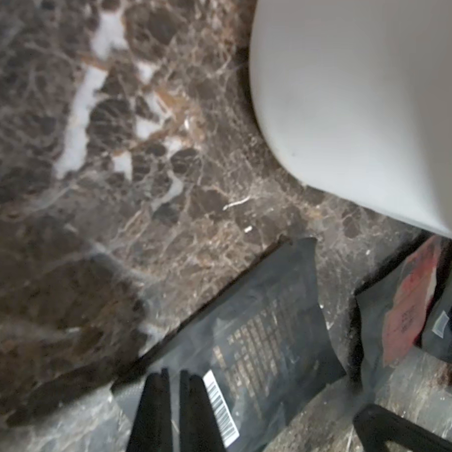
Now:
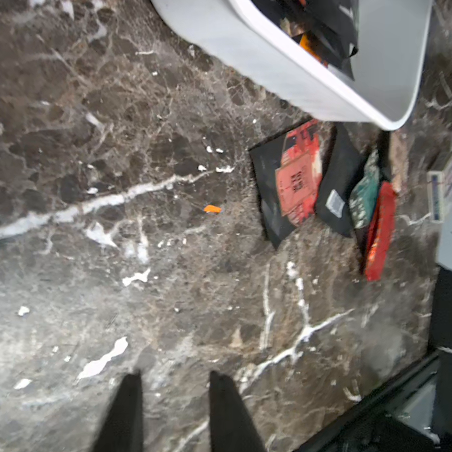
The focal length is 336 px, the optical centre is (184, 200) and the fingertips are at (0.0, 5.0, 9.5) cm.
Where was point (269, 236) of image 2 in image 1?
[362, 389]
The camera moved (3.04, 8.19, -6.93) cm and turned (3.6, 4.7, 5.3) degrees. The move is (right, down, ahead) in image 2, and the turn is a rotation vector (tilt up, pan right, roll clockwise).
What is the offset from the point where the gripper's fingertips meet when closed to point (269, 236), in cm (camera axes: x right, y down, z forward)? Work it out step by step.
Match in image 1: (362, 389)
Lens distortion: small
With the camera's turn undone = (362, 389) rotated by (-3.6, -4.7, -5.3) degrees = (351, 393)
Parallax in y = 393 − 236 = 157 px
Pixels from centre = 393 − 200 = 193 px
Depth = (focal length × move down − pixels from centre × move ahead) / parallax = (336 × 8.19 − 193 × (-6.93)) / 157 = (2751.84 − (-1337.49)) / 157 = 4089.33 / 157 = 26.0 cm
Right of the camera ≈ 6.6 cm
Down from the camera ≈ 2.6 cm
From the fingertips = (right, down, depth) − fingertips = (6.6, 2.6, 26.0) − (0.0, 5.0, 9.5) = (6.6, -2.4, 16.5) cm
Would the fingertips close on that exact spot? no
